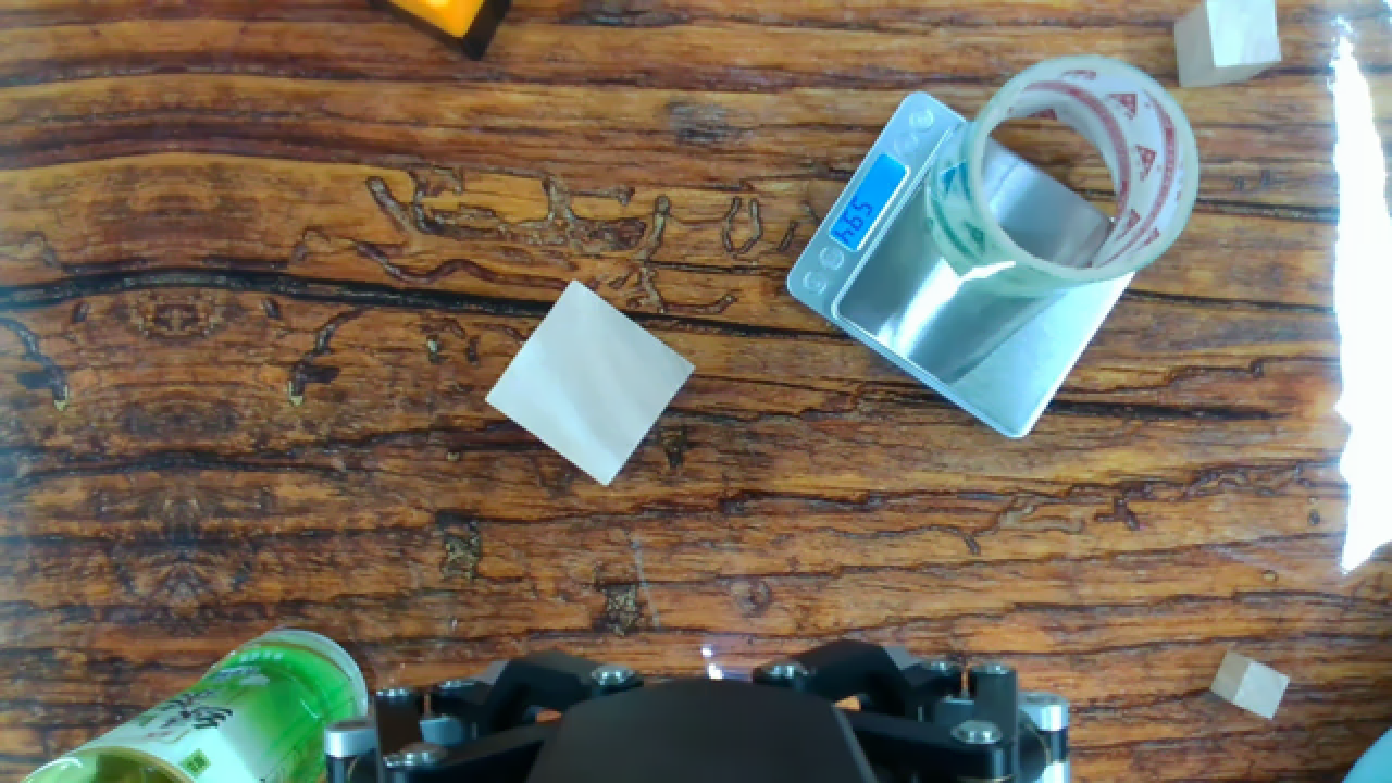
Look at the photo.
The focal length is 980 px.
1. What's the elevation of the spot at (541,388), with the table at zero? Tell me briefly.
It's 6.7 centimetres up.
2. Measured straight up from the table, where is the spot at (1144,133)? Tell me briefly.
It's 6.0 centimetres up.
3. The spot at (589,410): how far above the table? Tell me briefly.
It's 6.4 centimetres up.
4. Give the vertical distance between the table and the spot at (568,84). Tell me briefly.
It's 0.0 centimetres up.
